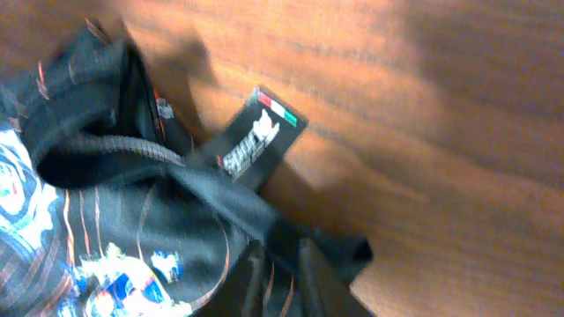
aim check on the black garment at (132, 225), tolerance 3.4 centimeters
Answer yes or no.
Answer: no
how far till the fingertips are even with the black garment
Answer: About 3.1 centimeters.
